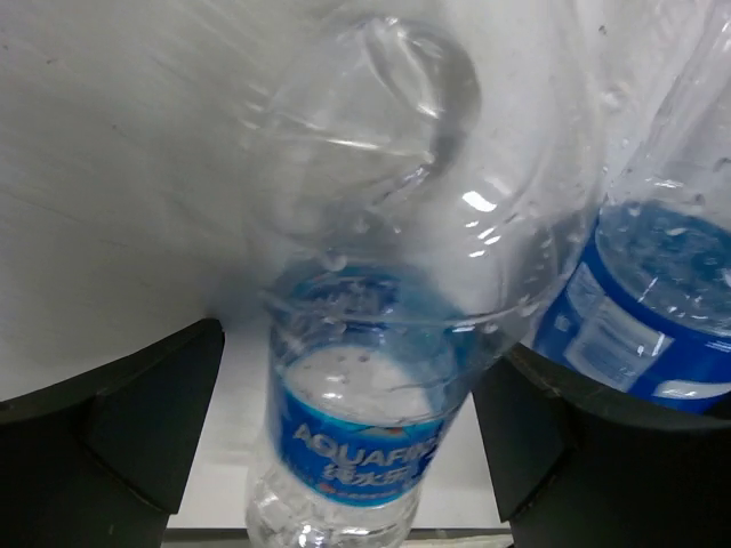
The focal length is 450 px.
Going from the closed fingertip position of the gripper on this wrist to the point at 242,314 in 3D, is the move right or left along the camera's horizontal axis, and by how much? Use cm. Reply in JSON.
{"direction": "left", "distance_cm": 3.3}

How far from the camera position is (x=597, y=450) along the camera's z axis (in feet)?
0.215

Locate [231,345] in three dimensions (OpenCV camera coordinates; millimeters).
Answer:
(-44, 24, 158)

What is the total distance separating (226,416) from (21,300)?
0.091m

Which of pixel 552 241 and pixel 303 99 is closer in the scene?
pixel 303 99

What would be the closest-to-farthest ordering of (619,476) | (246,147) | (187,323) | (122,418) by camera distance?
(619,476), (122,418), (246,147), (187,323)

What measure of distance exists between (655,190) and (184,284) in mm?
164

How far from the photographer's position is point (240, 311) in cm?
14.8

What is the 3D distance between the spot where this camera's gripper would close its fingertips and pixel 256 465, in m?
0.116

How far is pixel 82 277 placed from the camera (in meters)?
0.123

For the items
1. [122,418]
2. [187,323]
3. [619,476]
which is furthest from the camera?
[187,323]

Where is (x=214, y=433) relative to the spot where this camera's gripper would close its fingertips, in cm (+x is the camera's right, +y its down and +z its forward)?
(-5.7, 5.1, 4.4)

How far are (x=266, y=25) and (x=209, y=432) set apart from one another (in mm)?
161

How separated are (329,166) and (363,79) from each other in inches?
0.93

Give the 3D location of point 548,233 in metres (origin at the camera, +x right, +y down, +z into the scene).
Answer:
(0.063, -0.015, 0.147)

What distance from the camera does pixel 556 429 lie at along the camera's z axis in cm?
7.9

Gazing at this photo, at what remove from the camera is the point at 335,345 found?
0.377 feet

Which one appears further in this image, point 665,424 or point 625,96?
point 625,96

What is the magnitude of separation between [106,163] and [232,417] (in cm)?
12.1

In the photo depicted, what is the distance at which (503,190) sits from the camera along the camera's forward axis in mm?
137

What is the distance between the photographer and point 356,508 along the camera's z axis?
12.5cm

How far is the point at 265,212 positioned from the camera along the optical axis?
0.125 m

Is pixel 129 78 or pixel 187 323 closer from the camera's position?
pixel 129 78

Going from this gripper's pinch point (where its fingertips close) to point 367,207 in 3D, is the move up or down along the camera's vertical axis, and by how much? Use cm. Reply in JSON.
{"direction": "up", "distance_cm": 3.7}

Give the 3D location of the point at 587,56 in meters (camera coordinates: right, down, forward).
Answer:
(0.062, -0.059, 0.118)

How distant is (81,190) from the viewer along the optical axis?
10.7 cm

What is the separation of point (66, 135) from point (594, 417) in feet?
0.385
